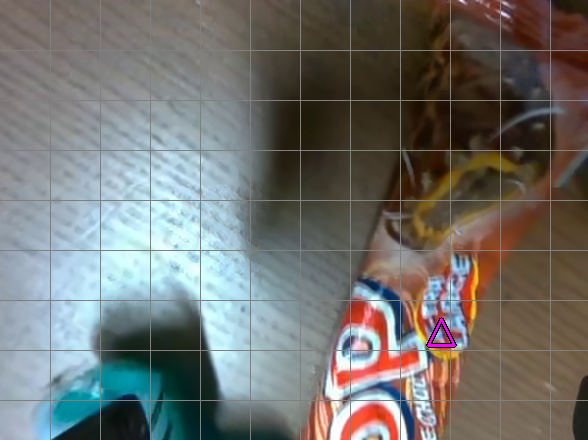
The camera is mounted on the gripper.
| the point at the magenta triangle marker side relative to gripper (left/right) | Right. |
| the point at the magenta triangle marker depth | 127 millimeters. |
